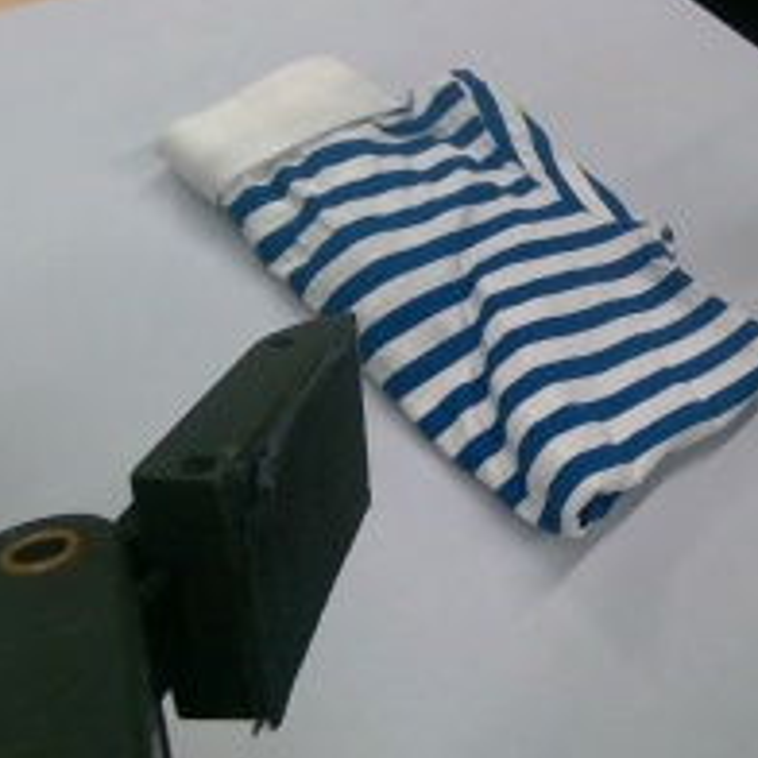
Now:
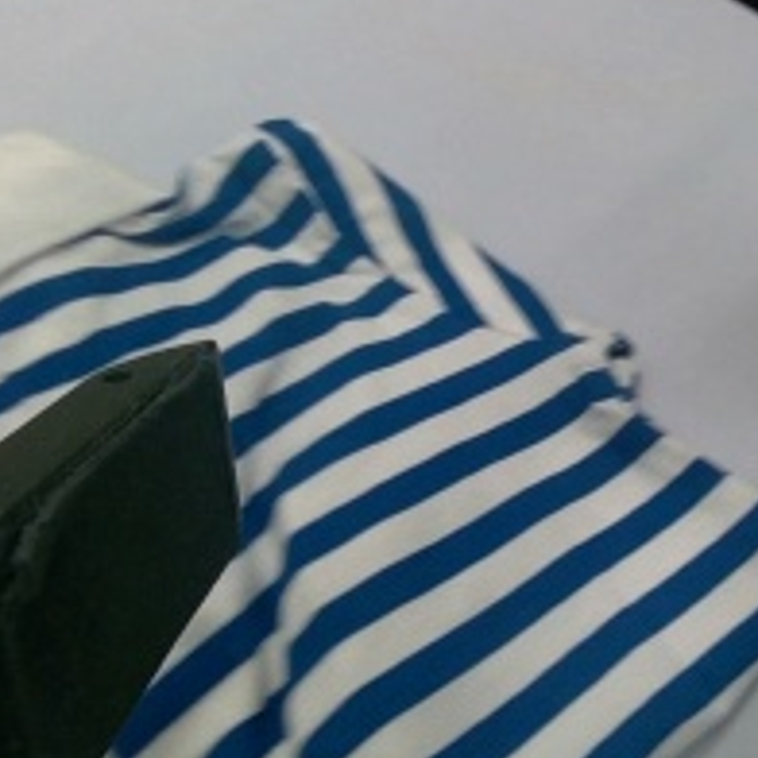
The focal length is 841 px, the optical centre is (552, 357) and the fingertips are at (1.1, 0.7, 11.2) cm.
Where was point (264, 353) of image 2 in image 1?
[464, 202]
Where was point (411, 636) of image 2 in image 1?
[556, 352]
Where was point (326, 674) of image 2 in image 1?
[513, 362]
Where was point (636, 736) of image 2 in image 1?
[674, 422]
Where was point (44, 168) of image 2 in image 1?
[342, 78]
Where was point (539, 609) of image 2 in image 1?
[620, 359]
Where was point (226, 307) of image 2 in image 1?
[439, 174]
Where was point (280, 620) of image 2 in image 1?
[482, 339]
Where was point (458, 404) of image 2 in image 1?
[571, 250]
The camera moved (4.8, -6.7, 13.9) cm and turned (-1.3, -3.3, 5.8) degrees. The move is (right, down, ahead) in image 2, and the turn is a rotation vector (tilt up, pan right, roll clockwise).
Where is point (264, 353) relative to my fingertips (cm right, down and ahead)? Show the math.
Same point in image 1: (464, 202)
Lens distortion: small
Without the rotation = (464, 202) rotated by (1.3, 3.3, -5.8) degrees = (496, 190)
Disparity in x = 496 − 264 = 232 px
Pixels from centre = 496 − 552 = -56 px
Depth = (focal length × move right − pixels from centre × move ahead) ÷ disparity = (841 × 4.8 − (-56) × 13.9) ÷ 232 = (4036.8 − (-778.4)) ÷ 232 = 4815.2 ÷ 232 = 20.8 cm
Right of the camera = (x − centre x) × depth ÷ focal length = (264 − 552) × 20.8 ÷ 841 = -7.1 cm
Down from the camera = (y − centre y) × depth ÷ focal length = (353 − 357) × 20.8 ÷ 841 = -0.1 cm
From the fingertips = (right, down, depth) − fingertips = (-7.1, -0.1, 20.8) − (1.1, 0.7, 11.2) = (-8.2, -0.8, 9.6) cm
Between the fingers? no
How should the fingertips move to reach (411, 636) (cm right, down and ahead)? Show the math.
Same point in image 1: (556, 352)
Lens distortion: small
Without the rotation = (556, 352) rotated by (1.3, 3.3, -5.8) degrees = (603, 330)
Disparity in y = 330 − 636 = -306 px
Pixels from centre = 330 − 357 = -27 px
Depth = (focal length × move down − pixels from centre × move ahead) ÷ disparity = (841 × (-6.7) − (-27) × 13.9) ÷ (-306) = (-5634.7 − (-375.3)) ÷ (-306) = -5259.4 ÷ (-306) = 17.2 cm
Right of the camera = (x − centre x) × depth ÷ focal length = (411 − 552) × 17.2 ÷ 841 = -2.9 cm
Down from the camera = (y − centre y) × depth ÷ focal length = (636 − 357) × 17.2 ÷ 841 = 5.7 cm
From the fingertips = (right, down, depth) − fingertips = (-2.9, 5.7, 17.2) − (1.1, 0.7, 11.2) = (-4.0, 5.0, 6.0) cm
Between the fingers? no
